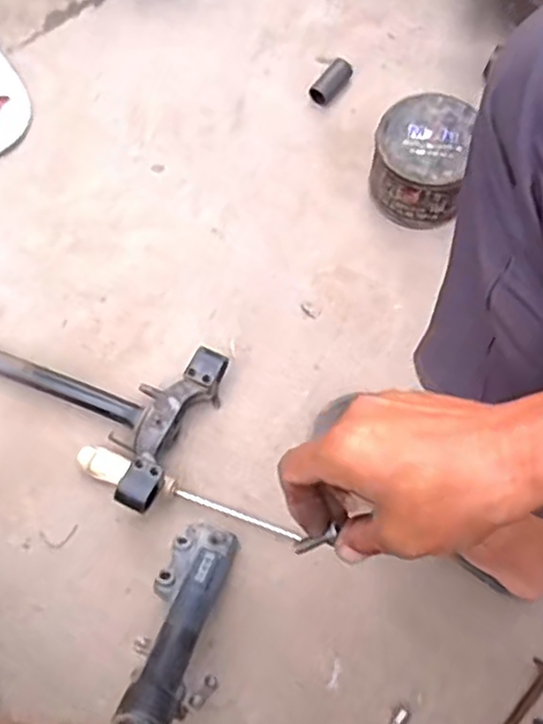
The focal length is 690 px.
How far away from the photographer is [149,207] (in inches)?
33.21

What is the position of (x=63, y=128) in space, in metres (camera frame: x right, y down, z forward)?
(-0.269, -0.303, 0.883)

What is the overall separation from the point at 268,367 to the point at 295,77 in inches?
15.79

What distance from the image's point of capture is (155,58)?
90.0 cm

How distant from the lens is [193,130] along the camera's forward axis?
87.1 cm

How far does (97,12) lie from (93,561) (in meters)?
0.724

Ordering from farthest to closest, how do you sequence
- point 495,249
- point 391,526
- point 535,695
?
1. point 535,695
2. point 495,249
3. point 391,526

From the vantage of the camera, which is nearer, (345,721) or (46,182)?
(345,721)

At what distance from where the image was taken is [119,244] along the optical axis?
831mm

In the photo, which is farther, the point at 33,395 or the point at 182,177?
the point at 182,177

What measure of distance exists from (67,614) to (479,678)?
0.406 metres

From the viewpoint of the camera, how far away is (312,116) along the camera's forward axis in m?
0.876

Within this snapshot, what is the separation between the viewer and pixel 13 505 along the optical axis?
0.744 m

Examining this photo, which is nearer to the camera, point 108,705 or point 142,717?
point 142,717

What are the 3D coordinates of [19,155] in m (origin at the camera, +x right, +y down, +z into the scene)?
(-0.319, -0.263, 0.871)

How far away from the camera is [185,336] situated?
2.626 feet

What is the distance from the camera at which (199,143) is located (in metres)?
0.866

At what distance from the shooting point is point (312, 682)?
68.7 centimetres

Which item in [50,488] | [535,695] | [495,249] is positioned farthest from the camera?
[50,488]

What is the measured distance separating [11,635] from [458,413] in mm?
566

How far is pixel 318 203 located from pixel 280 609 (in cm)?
45.9

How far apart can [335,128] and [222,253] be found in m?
0.226

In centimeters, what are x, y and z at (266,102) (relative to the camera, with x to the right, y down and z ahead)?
(-0.7, -34.0, 88.5)
